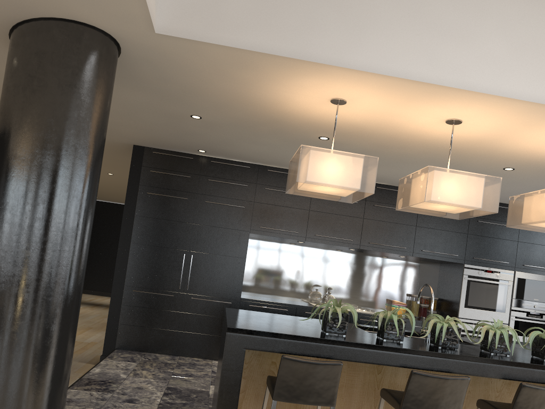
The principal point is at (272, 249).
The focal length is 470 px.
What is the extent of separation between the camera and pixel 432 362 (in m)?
2.91

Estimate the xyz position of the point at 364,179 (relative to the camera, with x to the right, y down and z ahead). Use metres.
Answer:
(0.62, -0.48, 3.20)

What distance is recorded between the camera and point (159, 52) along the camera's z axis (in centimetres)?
305

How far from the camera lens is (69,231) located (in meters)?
2.80

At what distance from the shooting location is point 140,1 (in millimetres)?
2459

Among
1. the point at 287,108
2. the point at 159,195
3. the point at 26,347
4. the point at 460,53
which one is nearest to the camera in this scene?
the point at 26,347

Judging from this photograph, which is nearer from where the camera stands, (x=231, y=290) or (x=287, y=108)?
(x=287, y=108)

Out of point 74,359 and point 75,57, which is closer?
point 75,57

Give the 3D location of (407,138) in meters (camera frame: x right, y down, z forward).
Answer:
(1.18, -0.98, 4.12)

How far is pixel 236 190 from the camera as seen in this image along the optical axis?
233 inches

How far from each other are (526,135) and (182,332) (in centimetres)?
421

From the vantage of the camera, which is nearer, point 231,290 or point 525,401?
point 525,401

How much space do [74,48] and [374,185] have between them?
2.06 metres

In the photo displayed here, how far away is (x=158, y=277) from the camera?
19.0 feet

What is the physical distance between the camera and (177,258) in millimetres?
5808

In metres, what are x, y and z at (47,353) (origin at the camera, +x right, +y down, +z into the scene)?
(-1.32, 0.61, 2.76)

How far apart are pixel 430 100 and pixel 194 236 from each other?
11.3ft

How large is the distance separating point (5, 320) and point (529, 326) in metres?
6.17

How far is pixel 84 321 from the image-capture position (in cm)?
874

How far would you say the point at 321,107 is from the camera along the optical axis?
3.66 meters

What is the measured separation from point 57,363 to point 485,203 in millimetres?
2988

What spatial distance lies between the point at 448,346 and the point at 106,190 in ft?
31.1

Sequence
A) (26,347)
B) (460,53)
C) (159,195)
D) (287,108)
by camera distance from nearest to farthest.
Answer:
(26,347) < (460,53) < (287,108) < (159,195)
